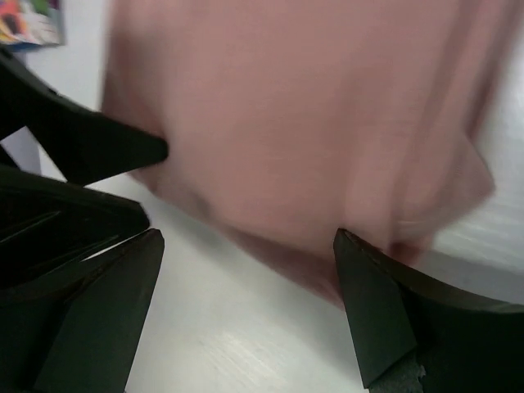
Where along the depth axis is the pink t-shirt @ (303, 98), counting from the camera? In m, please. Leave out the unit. 0.150
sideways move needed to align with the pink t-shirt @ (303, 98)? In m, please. right 0.025
